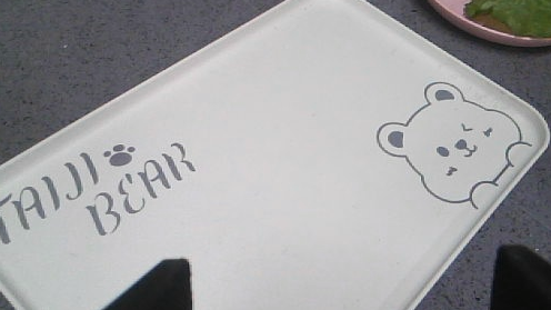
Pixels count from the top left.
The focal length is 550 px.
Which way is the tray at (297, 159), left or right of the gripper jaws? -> Left.
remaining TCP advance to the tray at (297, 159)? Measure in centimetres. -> 28.7 cm.
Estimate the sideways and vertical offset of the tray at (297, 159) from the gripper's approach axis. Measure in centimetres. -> 2.8 cm to the left, 8.9 cm down.
